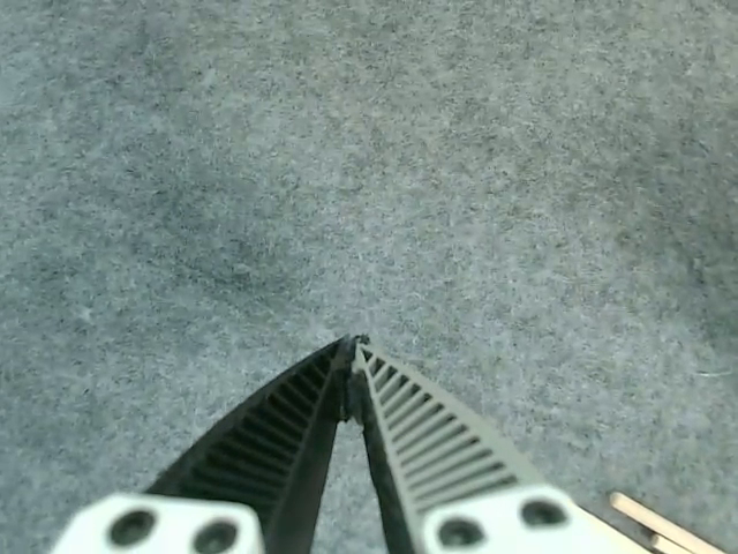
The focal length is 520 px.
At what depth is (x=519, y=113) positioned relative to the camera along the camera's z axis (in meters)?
0.230

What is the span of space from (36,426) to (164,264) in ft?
0.234

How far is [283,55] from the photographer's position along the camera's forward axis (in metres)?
0.232

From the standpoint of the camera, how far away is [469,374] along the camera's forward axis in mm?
196

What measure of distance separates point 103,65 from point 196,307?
118 mm

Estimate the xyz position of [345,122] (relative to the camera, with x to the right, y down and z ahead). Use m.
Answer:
(-0.010, -0.065, 0.224)

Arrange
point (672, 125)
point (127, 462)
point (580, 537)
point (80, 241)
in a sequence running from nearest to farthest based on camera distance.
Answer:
point (580, 537) < point (127, 462) < point (80, 241) < point (672, 125)

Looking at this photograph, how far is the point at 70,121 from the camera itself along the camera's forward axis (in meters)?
0.219

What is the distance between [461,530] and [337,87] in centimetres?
19.8

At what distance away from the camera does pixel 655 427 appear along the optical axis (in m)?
0.194

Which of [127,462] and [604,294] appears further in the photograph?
[604,294]

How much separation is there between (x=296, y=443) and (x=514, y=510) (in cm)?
4.2

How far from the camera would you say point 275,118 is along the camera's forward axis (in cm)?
22.3

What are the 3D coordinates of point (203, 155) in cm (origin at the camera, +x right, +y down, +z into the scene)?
(-6.9, -5.0, 21.7)

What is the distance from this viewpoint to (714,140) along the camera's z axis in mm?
232

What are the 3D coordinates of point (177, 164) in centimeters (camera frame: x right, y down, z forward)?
(-7.9, -4.6, 21.5)

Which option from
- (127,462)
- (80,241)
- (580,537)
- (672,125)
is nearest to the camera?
(580,537)

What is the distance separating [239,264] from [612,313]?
0.148 metres

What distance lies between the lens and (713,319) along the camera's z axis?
208mm

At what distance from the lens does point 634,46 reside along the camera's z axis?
0.244m

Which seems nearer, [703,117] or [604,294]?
[604,294]

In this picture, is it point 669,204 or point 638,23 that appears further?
point 638,23

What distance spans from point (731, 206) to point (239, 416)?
22.4cm
